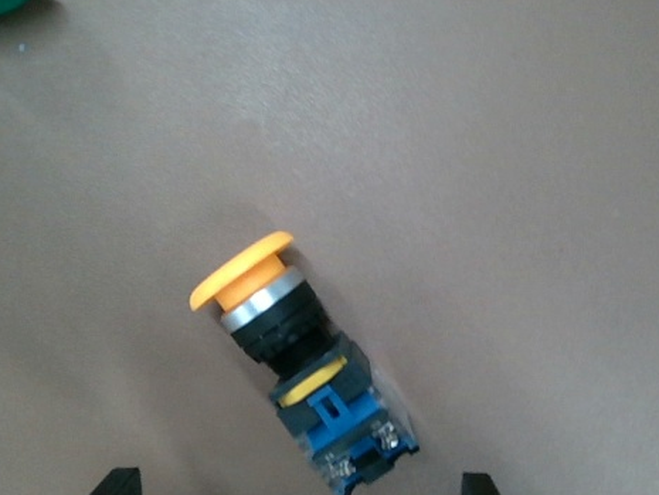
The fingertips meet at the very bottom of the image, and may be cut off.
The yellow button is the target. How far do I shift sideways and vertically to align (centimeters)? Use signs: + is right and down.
-0.2, -3.3
